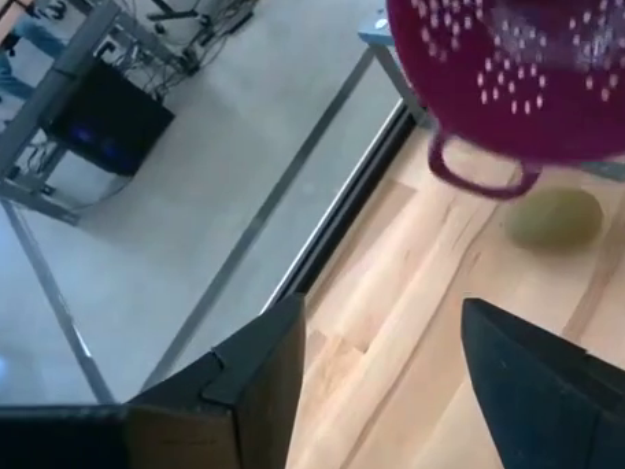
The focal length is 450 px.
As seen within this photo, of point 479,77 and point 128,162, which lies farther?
point 128,162

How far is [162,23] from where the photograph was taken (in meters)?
3.087

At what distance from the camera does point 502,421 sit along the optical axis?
0.082 metres

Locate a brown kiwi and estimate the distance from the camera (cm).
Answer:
(555, 218), 31.0 cm

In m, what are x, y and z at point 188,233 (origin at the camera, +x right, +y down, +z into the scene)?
(-0.575, -0.003, 2.122)

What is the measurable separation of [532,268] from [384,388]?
15.9 centimetres

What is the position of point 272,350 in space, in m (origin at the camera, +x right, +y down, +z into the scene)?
(-0.007, 0.020, 0.076)

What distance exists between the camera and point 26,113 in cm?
240.1

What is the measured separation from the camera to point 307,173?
1.829 metres

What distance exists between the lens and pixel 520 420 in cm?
7.6

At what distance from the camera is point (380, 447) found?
14.08 inches

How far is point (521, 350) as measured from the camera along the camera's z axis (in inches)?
2.94

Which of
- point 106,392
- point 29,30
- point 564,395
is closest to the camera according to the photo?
point 564,395

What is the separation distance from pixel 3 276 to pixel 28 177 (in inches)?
31.76

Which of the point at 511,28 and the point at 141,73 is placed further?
the point at 141,73

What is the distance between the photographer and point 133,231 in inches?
94.55

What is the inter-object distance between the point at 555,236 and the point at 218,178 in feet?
6.488

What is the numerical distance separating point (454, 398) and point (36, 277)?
9.979 feet
